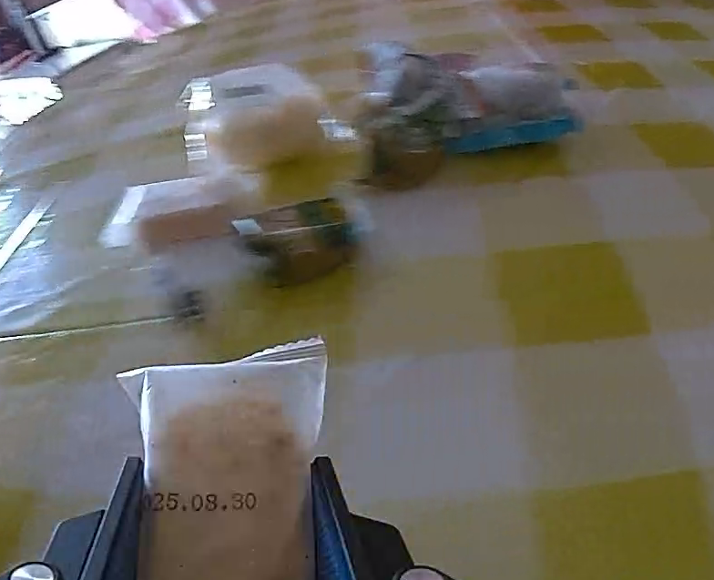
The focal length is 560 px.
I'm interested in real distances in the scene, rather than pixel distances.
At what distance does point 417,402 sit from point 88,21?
3.63 meters

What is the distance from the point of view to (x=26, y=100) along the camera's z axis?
10.190ft

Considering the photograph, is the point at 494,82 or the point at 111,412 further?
the point at 494,82

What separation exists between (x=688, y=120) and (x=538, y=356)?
23.0 cm

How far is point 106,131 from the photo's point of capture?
48.3 cm

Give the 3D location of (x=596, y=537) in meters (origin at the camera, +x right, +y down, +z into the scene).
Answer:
(0.071, 0.065, 0.136)

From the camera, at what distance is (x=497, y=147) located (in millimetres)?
305

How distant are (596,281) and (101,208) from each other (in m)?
0.30

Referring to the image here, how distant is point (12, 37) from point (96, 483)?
210.46 inches

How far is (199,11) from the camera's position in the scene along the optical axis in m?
1.11

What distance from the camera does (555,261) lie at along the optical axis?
0.23 m

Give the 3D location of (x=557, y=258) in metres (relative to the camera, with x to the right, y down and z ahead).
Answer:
(0.086, -0.014, 0.227)

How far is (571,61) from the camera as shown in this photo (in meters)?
0.40

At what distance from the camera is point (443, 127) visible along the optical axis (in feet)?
0.94

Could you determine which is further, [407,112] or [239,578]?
[407,112]

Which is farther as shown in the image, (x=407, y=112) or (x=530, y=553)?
(x=407, y=112)

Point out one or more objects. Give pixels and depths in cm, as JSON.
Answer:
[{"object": "white date-stamped biscuit packet", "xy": [226, 486], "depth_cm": 10.7}]

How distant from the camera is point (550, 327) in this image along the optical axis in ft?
0.65
